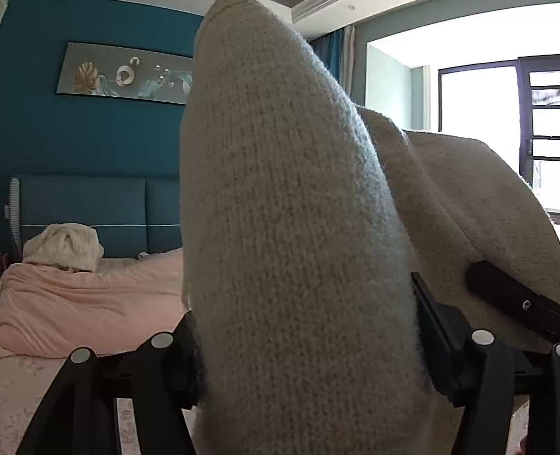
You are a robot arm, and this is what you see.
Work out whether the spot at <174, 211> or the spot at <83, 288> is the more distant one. The spot at <174, 211>.
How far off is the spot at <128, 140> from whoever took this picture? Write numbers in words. One hundred eighty-six centimetres.
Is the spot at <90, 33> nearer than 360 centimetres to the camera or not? Yep.
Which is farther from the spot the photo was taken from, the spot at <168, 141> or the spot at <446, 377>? The spot at <168, 141>.
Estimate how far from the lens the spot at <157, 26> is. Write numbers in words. One hundred eighty-one centimetres.
